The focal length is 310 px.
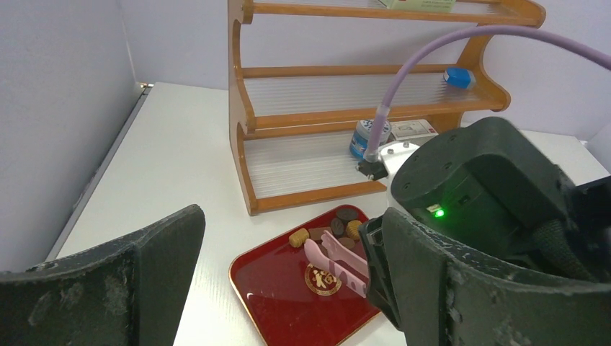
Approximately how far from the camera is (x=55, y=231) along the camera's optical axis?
0.465m

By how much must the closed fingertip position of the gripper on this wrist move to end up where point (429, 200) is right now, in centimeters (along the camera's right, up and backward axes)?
(7.1, 0.4, -1.3)

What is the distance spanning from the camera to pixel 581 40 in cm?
65.2

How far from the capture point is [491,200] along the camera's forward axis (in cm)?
15.6

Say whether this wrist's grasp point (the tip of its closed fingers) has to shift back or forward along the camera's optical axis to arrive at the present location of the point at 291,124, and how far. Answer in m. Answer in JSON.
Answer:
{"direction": "forward", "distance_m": 0.296}

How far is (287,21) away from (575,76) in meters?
0.676

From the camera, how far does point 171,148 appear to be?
1.889 feet

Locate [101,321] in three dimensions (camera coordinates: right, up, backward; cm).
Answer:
(-4.9, -3.6, -7.4)

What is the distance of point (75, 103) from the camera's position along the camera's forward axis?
0.485 meters

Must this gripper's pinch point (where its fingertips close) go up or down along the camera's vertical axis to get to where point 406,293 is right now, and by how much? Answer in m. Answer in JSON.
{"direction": "down", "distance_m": 0.026}

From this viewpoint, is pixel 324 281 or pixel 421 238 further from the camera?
pixel 324 281

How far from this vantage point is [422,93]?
568 mm

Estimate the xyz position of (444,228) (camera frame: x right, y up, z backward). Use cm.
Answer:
(7.6, -2.9, -16.7)

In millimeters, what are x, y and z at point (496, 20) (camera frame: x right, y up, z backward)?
(298, 240, -477)

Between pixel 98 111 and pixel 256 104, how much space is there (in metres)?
0.315

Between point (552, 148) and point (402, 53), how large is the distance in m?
0.482

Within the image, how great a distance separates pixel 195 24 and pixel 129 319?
0.651 meters

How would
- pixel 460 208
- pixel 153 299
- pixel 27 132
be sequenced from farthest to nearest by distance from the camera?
pixel 27 132, pixel 460 208, pixel 153 299

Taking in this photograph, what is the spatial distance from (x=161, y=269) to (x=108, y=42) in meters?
0.620

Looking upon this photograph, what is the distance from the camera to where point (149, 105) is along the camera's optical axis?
0.648m

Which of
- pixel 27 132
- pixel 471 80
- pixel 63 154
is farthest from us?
pixel 471 80

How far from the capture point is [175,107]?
0.656 meters

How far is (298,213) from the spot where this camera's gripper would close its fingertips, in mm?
379

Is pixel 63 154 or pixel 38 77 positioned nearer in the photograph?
pixel 38 77

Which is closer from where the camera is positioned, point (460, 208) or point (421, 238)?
point (421, 238)

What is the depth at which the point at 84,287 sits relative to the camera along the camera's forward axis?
0.224 feet

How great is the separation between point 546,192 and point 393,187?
0.254ft
